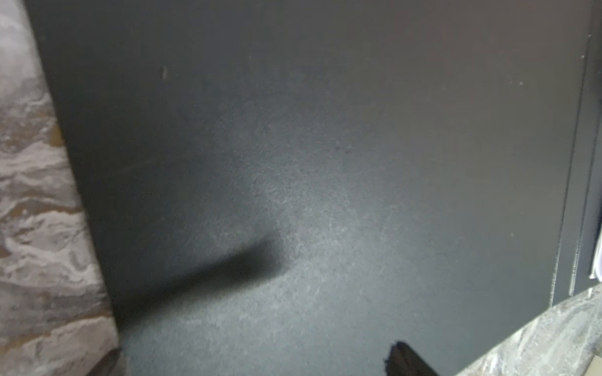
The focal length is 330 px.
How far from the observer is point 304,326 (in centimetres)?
12.7

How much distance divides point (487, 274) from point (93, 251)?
0.183 metres

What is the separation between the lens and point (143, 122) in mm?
80

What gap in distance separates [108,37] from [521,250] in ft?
0.710

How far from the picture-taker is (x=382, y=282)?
144 millimetres

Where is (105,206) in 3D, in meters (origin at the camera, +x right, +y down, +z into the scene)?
(-0.050, 0.004, 0.079)

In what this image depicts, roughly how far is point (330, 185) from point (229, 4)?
0.062 metres

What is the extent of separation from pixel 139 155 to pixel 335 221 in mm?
70

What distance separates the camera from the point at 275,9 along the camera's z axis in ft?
0.301

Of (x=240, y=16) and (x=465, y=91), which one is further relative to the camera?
(x=465, y=91)

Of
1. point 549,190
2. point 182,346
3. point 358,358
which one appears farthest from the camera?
point 549,190

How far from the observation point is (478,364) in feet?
0.677

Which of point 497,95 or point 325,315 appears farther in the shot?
point 497,95

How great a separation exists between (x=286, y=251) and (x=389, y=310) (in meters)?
0.063

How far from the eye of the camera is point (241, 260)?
0.344ft

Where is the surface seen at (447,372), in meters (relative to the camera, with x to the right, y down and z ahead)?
(0.074, 0.089, 0.188)

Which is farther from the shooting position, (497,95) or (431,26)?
(497,95)

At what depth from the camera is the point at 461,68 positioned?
139 millimetres

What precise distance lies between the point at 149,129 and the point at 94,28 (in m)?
0.024

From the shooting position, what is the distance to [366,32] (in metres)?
0.111

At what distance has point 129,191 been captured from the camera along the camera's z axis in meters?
0.082

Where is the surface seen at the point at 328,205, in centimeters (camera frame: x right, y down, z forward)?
(0.9, 0.6, 11.9)

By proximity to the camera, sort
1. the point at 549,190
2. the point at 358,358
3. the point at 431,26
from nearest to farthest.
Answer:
1. the point at 431,26
2. the point at 358,358
3. the point at 549,190
